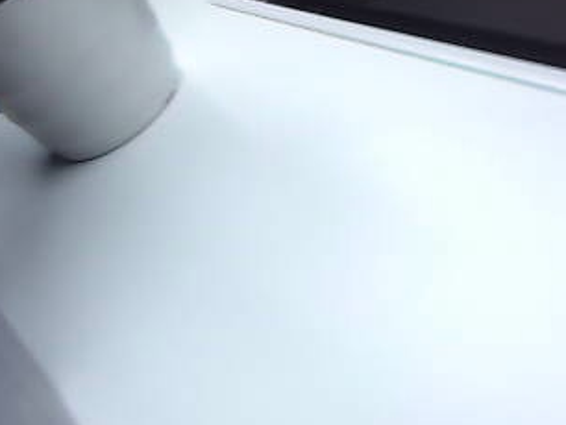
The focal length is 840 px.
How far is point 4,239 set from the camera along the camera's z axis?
604 mm

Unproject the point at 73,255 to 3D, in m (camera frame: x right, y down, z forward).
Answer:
(-0.134, 0.028, 0.539)

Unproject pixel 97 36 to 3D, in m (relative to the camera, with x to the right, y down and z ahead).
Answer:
(-0.121, -0.115, 0.539)

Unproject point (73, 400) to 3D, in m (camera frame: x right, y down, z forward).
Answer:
(-0.107, 0.096, 0.437)

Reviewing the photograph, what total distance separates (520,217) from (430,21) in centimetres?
19.4

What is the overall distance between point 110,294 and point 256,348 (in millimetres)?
126

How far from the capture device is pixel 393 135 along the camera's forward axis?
1.516ft

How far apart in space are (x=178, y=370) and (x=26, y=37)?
231 millimetres

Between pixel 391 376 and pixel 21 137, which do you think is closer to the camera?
pixel 391 376

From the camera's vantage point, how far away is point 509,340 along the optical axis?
1.088 feet

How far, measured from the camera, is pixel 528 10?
1.574ft

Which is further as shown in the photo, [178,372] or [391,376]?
[178,372]

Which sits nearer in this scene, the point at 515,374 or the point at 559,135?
the point at 515,374

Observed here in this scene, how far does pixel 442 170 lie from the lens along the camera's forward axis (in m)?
0.42

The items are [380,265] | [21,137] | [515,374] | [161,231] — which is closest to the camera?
[515,374]

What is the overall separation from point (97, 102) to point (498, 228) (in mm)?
304

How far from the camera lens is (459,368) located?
33.4cm

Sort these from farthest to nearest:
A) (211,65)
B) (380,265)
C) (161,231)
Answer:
(211,65) > (161,231) > (380,265)

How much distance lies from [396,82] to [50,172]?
29.2 cm

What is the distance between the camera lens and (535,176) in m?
0.39

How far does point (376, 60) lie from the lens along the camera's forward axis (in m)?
0.53

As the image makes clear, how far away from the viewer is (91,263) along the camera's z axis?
0.52m

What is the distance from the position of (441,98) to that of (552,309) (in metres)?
0.17
